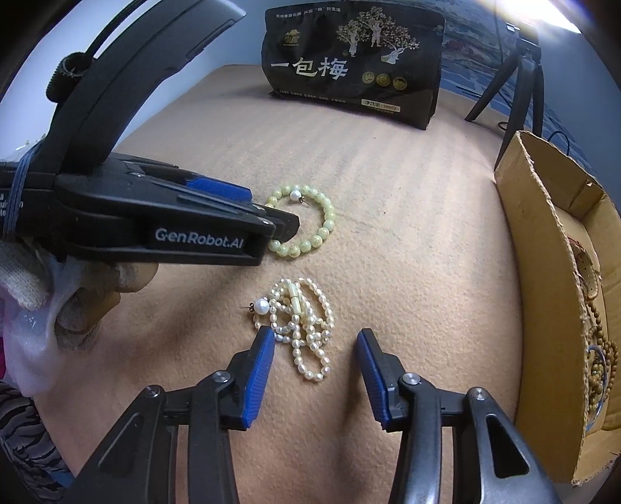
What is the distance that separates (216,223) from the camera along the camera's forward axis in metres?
0.072

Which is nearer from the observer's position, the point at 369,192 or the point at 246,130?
the point at 369,192

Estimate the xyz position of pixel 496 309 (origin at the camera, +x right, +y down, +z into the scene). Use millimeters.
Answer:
(119, 26, 120)

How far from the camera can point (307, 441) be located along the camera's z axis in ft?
0.326

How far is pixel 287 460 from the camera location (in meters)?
0.095

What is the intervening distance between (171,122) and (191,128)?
0.087 m

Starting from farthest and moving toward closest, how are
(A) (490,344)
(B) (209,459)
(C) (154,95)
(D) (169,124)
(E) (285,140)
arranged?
(C) (154,95) > (D) (169,124) > (E) (285,140) > (A) (490,344) > (B) (209,459)

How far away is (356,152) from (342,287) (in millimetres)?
135

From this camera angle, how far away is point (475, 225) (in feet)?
0.497

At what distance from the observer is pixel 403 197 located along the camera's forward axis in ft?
0.551

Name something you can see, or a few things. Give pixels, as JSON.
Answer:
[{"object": "cardboard box", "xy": [543, 271]}, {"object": "bracelet", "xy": [328, 225]}]

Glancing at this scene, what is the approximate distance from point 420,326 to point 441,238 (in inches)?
2.60

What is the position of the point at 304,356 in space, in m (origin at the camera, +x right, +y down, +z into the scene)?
(-0.004, 0.046, 0.122)

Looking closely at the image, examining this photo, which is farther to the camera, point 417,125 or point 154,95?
point 154,95

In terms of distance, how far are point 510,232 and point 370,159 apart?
13.9 centimetres

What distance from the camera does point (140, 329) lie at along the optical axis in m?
0.136

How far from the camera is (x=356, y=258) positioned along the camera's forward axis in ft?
0.479

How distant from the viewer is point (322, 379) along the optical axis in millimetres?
115
